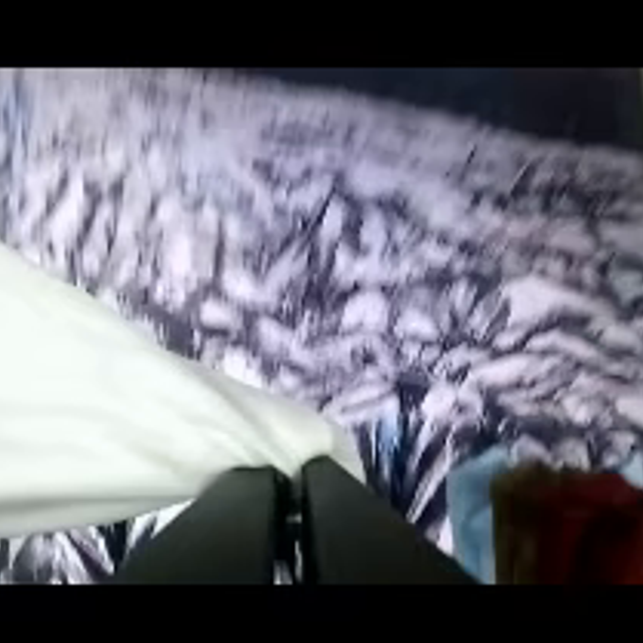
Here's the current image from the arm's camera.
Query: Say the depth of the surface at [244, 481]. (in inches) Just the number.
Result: 5.3
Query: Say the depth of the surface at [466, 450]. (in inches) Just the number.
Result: 24.5
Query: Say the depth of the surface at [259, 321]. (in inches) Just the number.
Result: 24.0
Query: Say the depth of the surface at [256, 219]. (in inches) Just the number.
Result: 25.0
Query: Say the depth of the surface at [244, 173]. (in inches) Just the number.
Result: 25.3
